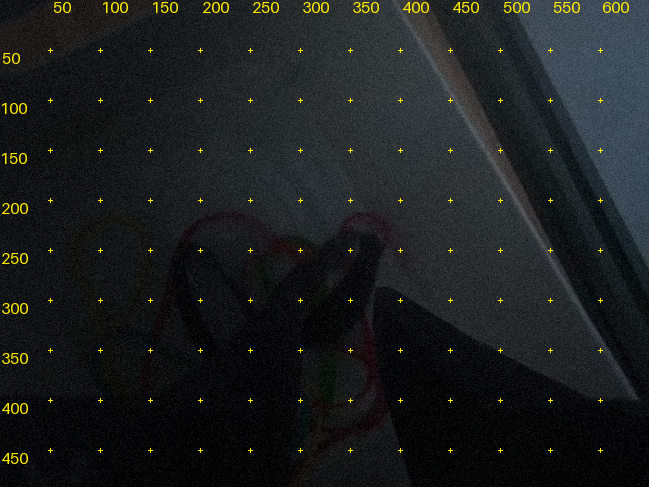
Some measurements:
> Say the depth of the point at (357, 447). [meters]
0.17
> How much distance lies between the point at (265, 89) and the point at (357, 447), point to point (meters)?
0.15
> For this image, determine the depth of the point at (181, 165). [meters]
0.17
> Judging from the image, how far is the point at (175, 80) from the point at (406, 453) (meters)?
0.15
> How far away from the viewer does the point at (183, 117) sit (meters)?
0.17
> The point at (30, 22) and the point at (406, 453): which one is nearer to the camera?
point at (406, 453)
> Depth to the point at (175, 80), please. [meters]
0.17
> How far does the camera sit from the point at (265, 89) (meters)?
0.18
